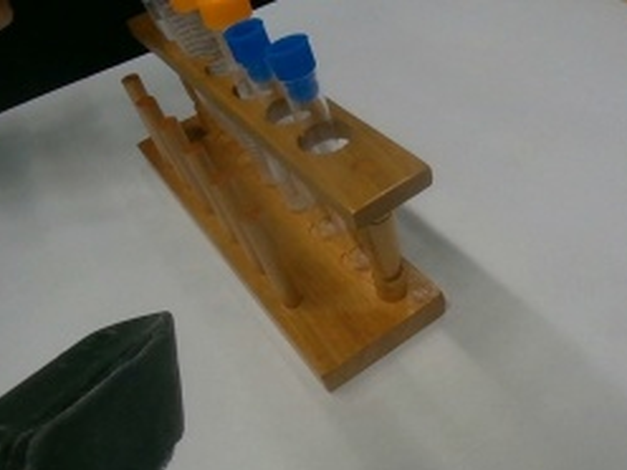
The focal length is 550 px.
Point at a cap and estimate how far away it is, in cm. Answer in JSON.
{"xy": [289, 56], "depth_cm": 19.1}
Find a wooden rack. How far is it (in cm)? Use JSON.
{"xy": [345, 296], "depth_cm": 25.7}
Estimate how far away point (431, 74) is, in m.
0.400
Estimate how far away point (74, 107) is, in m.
0.444
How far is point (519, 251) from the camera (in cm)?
28.0
